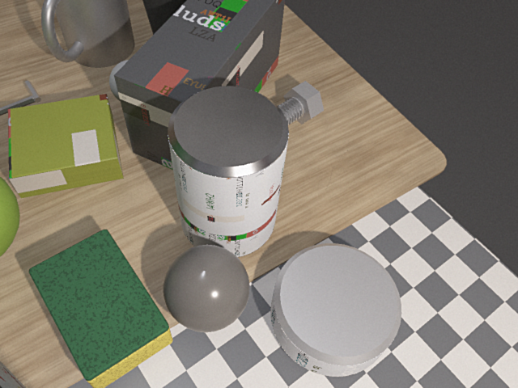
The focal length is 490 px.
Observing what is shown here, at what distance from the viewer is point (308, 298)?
0.319 meters

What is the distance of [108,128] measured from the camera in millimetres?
397

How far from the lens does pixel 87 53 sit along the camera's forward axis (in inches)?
18.23

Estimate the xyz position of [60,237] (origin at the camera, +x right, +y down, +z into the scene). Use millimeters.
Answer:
(-150, 33, 370)

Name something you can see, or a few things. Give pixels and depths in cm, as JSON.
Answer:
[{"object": "sponge", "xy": [101, 309], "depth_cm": 30.8}, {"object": "can", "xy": [228, 166], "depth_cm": 27.9}]

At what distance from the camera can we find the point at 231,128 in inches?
11.63

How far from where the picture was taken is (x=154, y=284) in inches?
13.89

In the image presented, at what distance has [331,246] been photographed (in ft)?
1.123

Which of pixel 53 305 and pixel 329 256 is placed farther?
pixel 329 256

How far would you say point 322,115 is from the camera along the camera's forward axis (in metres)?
0.458

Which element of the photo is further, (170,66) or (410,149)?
(410,149)

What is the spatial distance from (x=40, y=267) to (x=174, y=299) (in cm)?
9.5

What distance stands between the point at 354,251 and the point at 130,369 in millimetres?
168

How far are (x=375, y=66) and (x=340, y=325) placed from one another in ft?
5.380

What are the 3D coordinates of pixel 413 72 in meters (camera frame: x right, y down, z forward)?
(0.570, -0.448, 1.801)

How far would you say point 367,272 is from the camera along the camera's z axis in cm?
33.2

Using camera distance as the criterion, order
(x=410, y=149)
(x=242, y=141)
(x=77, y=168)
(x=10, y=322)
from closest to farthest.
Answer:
(x=242, y=141) → (x=10, y=322) → (x=77, y=168) → (x=410, y=149)

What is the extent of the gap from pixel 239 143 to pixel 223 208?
45 mm
